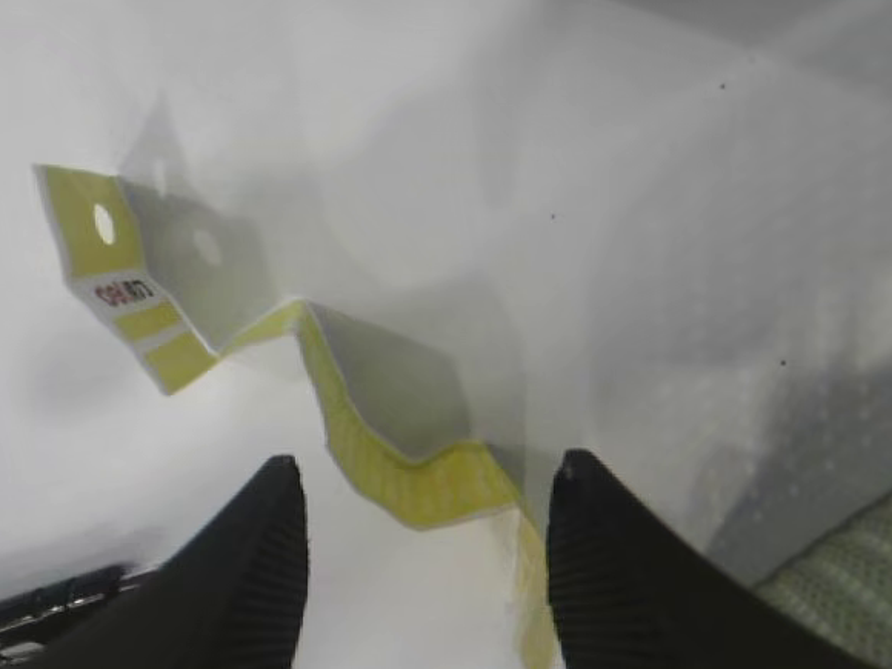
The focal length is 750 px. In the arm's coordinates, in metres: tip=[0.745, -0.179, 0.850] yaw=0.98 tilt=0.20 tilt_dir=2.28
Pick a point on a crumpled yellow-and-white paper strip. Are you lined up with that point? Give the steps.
Crumpled yellow-and-white paper strip: pixel (417, 491)
Going straight down, the gripper lands at: (407, 375)
Gap right in the picture ≈ 0.000 m
Gap up in the picture ≈ -0.017 m
Picture right, in the arm's axes = (cos(yaw), sin(yaw)) = (cos(0.98), sin(0.98)) = (0.557, 0.830)
Picture up, in the arm's axes = (-sin(yaw), cos(yaw)) = (-0.830, 0.557)
Move = gap right × picture right + gap up × picture up = 0.000 × (0.557, 0.830) + (-0.017) × (-0.830, 0.557) = (0.014, -0.009) m
New position = tip + move = (0.745, -0.179) + (0.014, -0.009) = (0.759, -0.188) m
Length of the move = √(0.014² + (-0.009)²) = 0.017 m
Lined up (within 0.02 m)? 0.017 < 0.02, so yes
